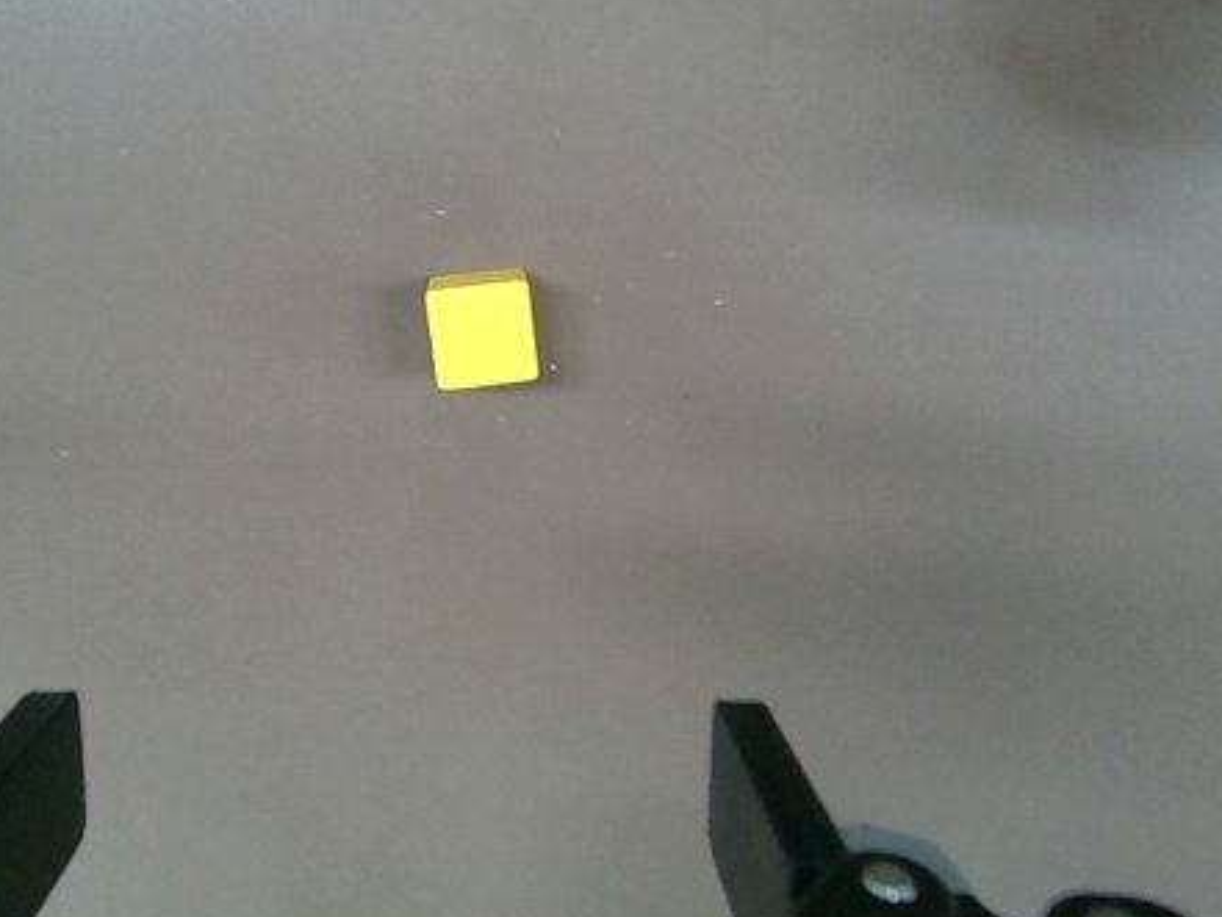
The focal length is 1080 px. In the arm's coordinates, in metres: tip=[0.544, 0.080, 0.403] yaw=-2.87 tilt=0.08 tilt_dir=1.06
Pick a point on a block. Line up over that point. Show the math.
Block: at (486, 333)
Spot straight below the gripper: (487, 335)
Error right in the image ≈ -0.001 m
Error up in the image ≈ 0.000 m
Image right, in the arm's axes = (cos(yaw), sin(yaw)) = (cos(-2.87), sin(-2.87)) = (-0.963, -0.268)
Image up, in the arm's axes = (-sin(yaw), cos(yaw)) = (0.268, -0.963)
Move = error right × image right + error up × image up = -0.001 × (-0.963, -0.268) + 0.000 × (0.268, -0.963) = (0.001, 0.000) m
New position = tip + move = (0.544, 0.080) + (0.001, 0.000) = (0.545, 0.080) m
Distance to move = √(0.001² + 0.000²) = 0.001 m
Lined up before the move (within 0.02 m)? 0.001 < 0.02, so yes
